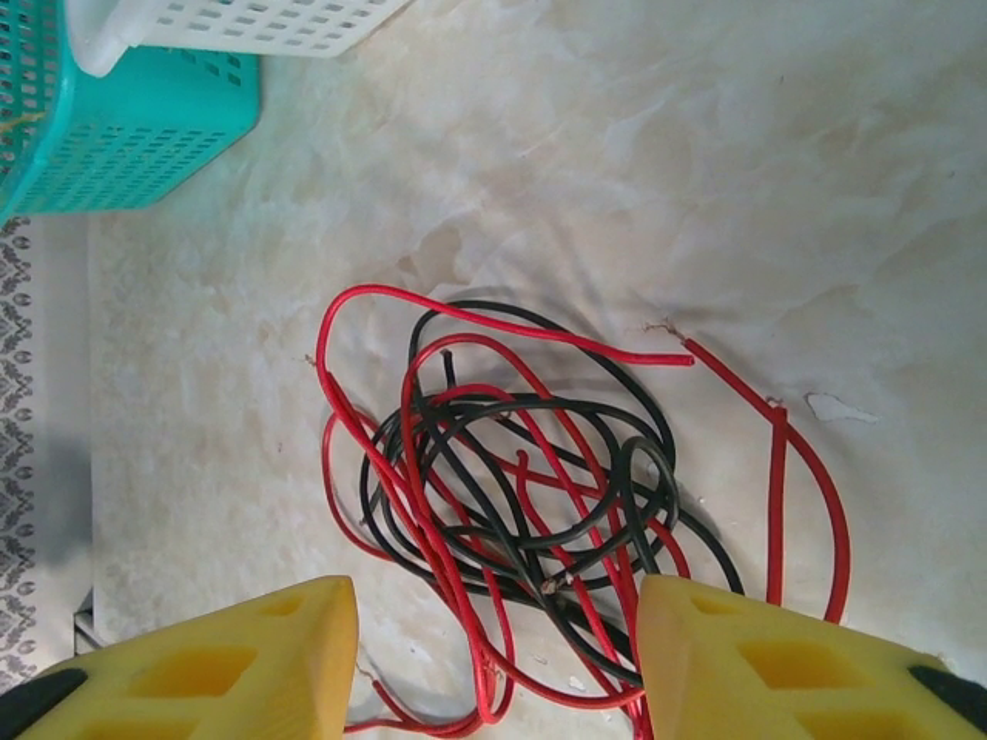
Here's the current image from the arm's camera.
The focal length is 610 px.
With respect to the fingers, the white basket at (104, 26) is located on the left.
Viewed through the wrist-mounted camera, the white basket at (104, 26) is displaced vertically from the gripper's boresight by 9 centimeters up.
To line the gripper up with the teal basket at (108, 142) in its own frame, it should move 20 centimeters left and 5 centimeters up.
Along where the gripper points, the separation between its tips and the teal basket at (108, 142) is 27 centimeters.
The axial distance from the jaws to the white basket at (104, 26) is 18 centimeters.
